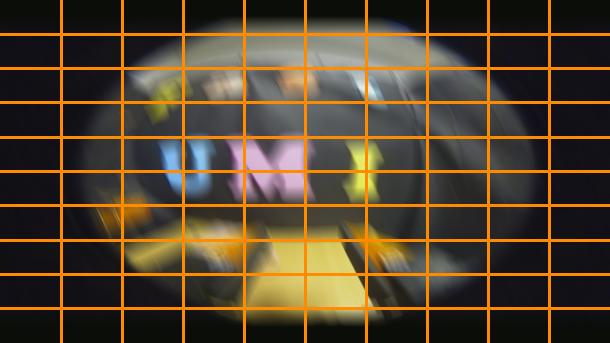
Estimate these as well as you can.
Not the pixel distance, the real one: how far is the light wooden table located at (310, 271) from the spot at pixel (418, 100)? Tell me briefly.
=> Best guess: 126.2 centimeters.
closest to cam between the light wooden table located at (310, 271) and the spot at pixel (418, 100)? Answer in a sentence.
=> I'd say the light wooden table located at (310, 271).
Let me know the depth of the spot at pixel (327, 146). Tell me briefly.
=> Looks like 67.7 centimeters.
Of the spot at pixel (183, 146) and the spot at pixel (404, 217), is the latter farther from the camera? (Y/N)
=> Y
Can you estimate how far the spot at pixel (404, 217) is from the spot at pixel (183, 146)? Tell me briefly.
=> Just about 133.8 centimeters.
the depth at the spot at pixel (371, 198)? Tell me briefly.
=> Roughly 73.1 centimeters from the viewpoint.
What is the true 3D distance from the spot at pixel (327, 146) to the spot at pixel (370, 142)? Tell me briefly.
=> Close to 23.3 centimeters.
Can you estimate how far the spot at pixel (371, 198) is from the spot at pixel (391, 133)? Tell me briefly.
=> Somewhere around 41.8 centimeters.
